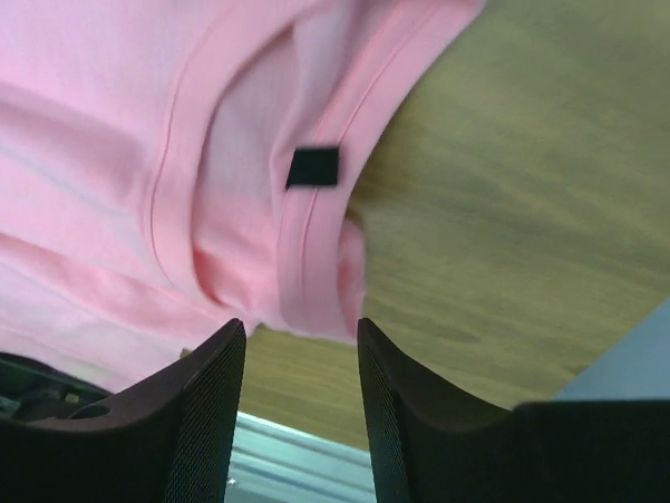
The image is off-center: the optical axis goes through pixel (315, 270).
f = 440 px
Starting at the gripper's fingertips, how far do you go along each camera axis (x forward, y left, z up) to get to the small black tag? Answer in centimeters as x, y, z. 2.2, -0.5, 6.0
